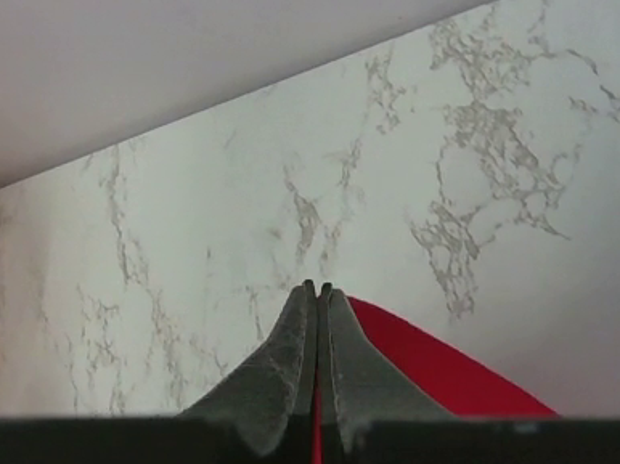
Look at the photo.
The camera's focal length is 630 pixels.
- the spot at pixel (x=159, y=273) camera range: 37.9 centimeters
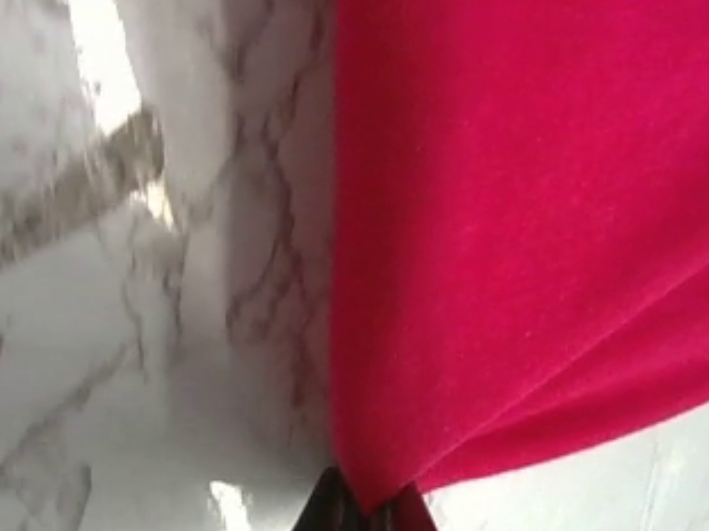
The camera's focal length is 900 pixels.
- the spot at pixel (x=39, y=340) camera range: 10.7 centimeters
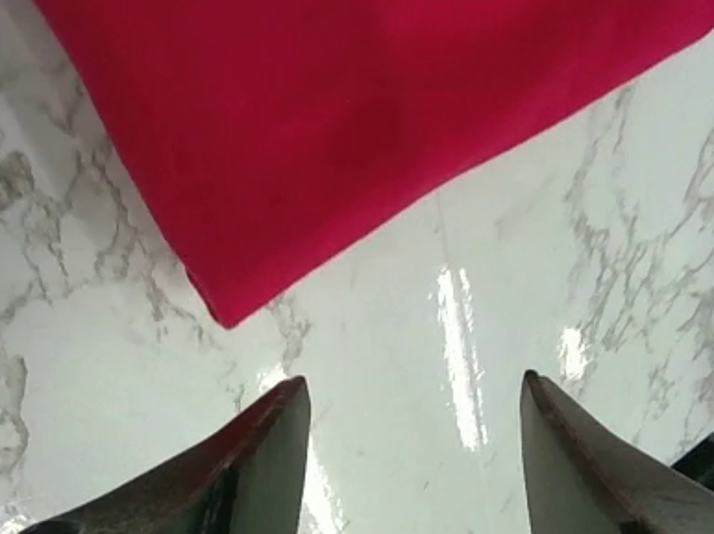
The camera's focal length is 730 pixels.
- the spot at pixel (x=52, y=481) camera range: 19.5 centimeters
